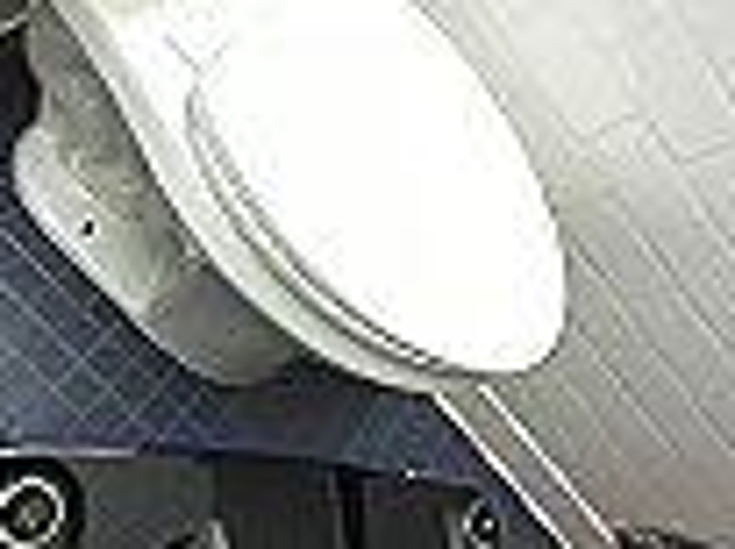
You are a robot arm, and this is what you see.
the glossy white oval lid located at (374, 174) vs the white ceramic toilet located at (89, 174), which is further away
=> The white ceramic toilet.
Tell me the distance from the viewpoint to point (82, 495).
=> About 53.0 centimetres.
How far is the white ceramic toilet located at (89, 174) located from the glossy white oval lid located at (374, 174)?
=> About 41.1 centimetres.
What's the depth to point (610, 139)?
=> About 76.0 centimetres.
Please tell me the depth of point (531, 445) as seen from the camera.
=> About 121.1 centimetres.
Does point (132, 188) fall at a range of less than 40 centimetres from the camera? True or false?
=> False.
